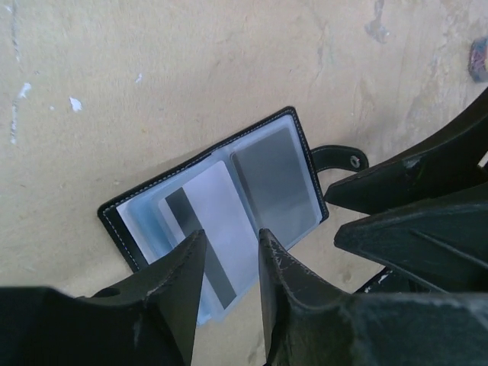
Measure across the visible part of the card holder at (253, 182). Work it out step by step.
Actual span ≈ 9.5 cm
Edges: (193, 157), (256, 276)
Span in the image = √((256 − 193)² + (276 − 157)²) = 135 px
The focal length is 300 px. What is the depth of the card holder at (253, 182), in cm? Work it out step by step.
Depth = focal length × actual span / span in the image = 300 × 9.5 / 135 = 21.1 cm
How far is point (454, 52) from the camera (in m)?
0.370
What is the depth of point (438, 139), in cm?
17.5
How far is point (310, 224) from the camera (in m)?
0.245
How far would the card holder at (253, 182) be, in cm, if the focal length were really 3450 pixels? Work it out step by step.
Depth = focal length × actual span / span in the image = 3450 × 9.5 / 135 = 242.8 cm
